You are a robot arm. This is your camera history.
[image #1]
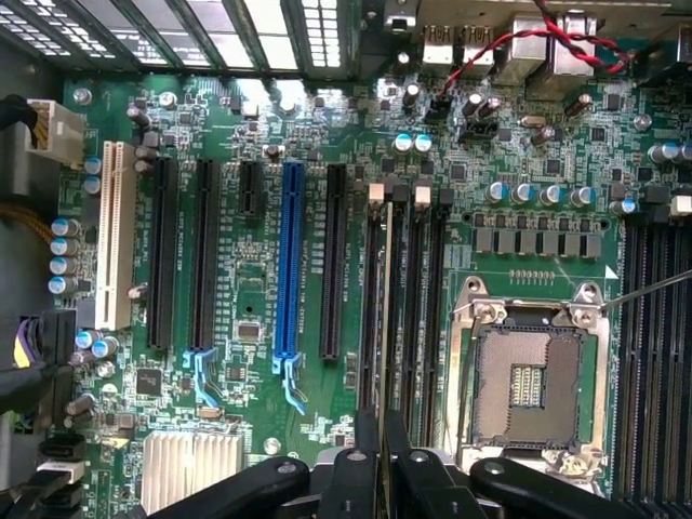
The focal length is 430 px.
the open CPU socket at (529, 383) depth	204 mm
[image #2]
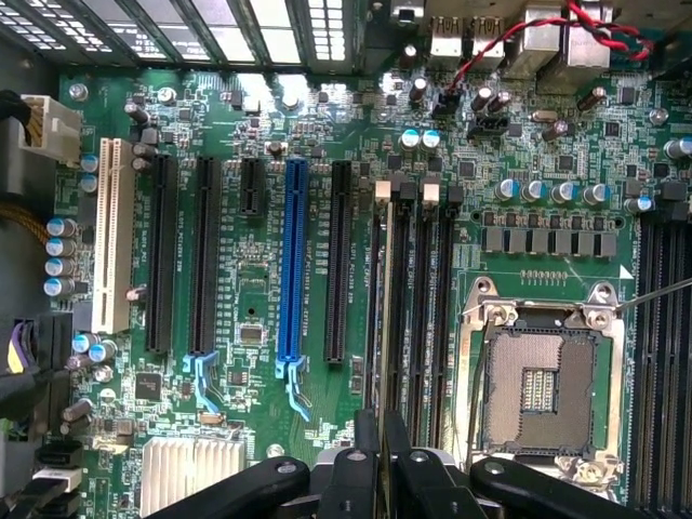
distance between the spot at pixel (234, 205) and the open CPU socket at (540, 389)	167 mm
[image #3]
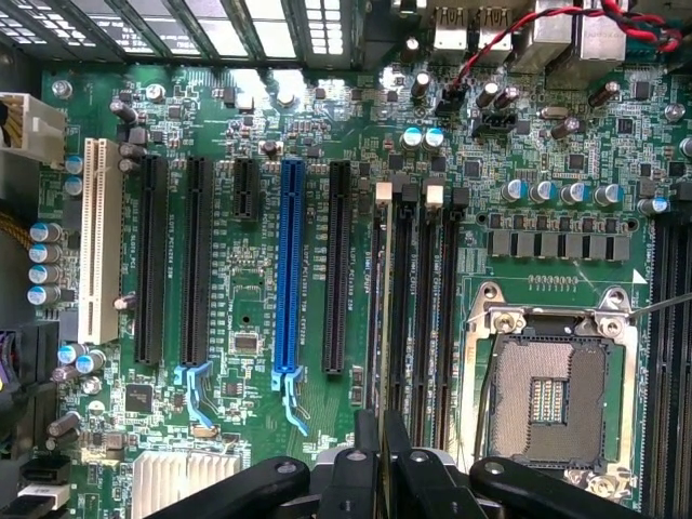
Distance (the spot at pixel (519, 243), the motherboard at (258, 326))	119 mm
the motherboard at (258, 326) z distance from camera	190 mm
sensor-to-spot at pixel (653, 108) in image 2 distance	196 mm
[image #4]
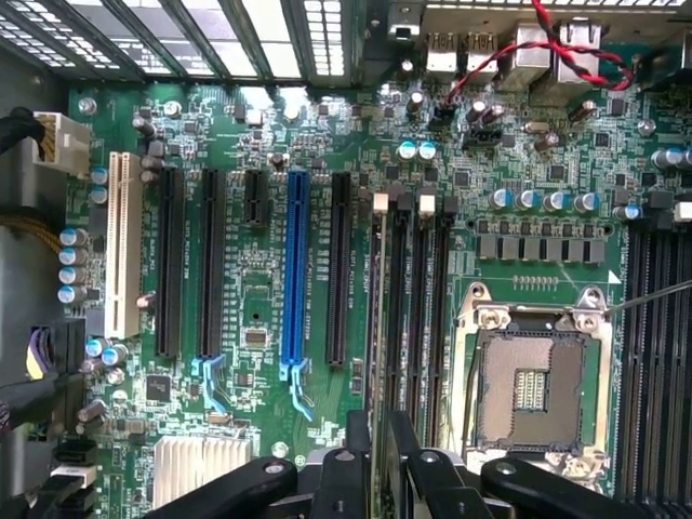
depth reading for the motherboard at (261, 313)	209 mm
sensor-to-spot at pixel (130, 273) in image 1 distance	203 mm
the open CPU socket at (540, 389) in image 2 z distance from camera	196 mm
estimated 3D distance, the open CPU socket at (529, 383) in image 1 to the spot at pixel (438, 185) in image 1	105 mm
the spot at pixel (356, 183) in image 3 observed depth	189 mm
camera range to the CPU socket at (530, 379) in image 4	206 mm
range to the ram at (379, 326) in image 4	204 mm
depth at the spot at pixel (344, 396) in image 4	208 mm
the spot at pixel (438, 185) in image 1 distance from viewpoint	205 mm
